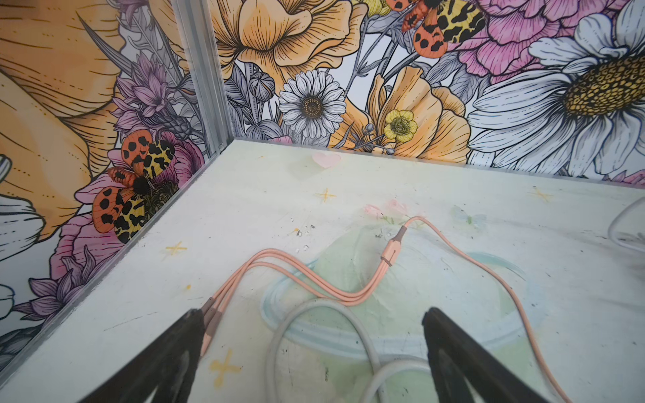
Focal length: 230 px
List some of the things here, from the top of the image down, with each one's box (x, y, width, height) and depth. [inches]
- orange charging cable: [201, 216, 370, 187]; 8.1 in
- white cable: [359, 360, 72, 43]; 6.7 in

